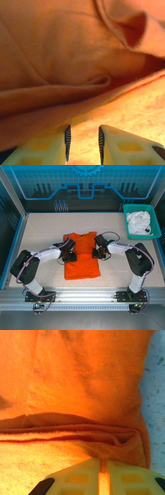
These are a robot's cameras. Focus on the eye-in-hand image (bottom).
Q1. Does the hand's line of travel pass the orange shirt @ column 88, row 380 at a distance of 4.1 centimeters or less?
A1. no

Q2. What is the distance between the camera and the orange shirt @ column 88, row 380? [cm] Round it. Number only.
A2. 7

